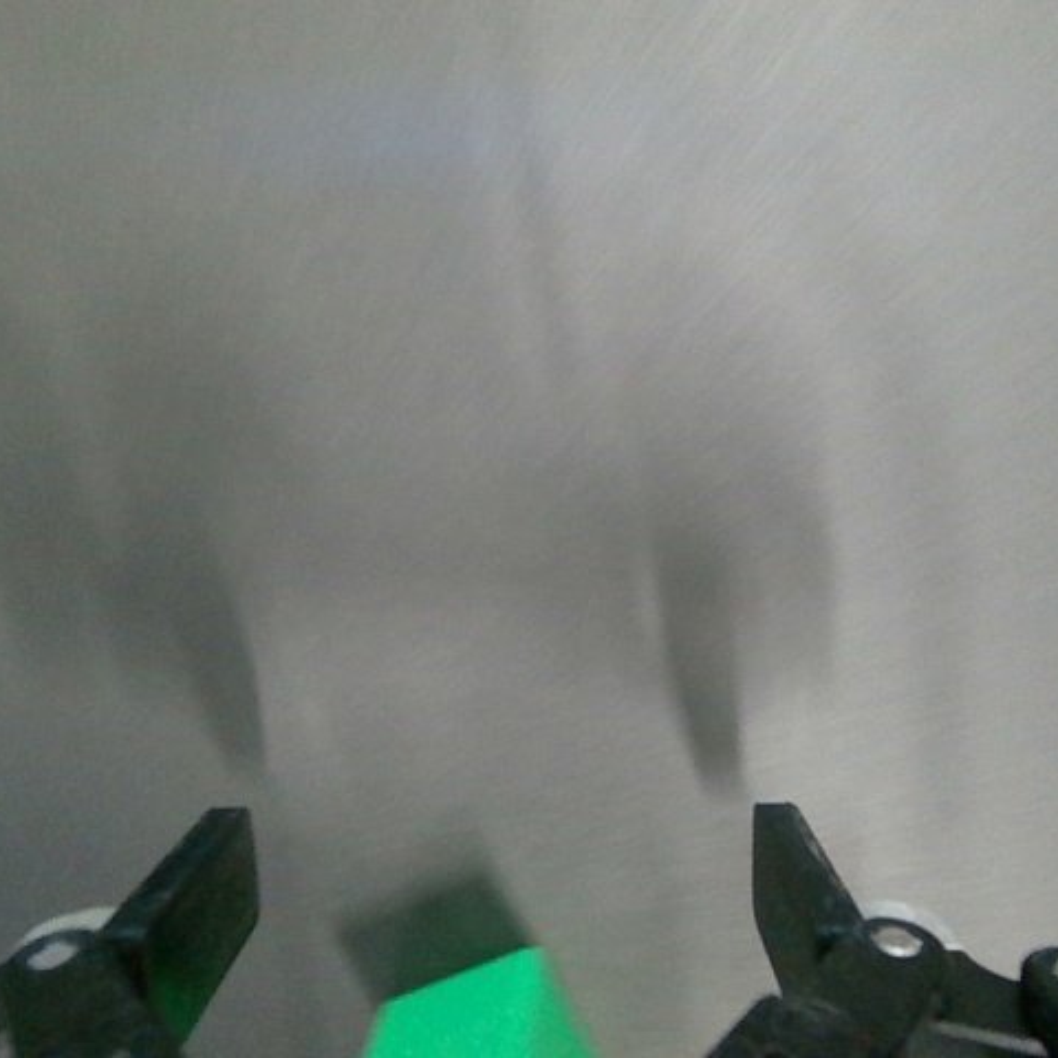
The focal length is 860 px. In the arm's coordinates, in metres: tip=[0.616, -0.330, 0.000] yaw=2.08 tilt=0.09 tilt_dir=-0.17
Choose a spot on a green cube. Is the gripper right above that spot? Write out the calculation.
Green cube: at (481, 1012)
Where the gripper would land: (512, 833)
Gap right in the image ≈ -0.006 m
Gap up in the image ≈ -0.031 m
Image right, in the arm's axes = (cos(yaw), sin(yaw)) = (cos(2.08), sin(2.08)) = (-0.487, 0.873)
Image up, in the arm's axes = (-sin(yaw), cos(yaw)) = (-0.873, -0.487)
Move = gap right * image right + gap up * image up = -0.006 * (-0.487, 0.873) + (-0.031) * (-0.873, -0.487) = (0.030, 0.010) m
Goal = tip + move = (0.616, -0.330) + (0.030, 0.010) = (0.646, -0.320) m
Distance to move = sqrt(0.030^2 + 0.010^2) = 0.032 m
Lined up (within 0.02 m)? 0.032 >= 0.02, so no
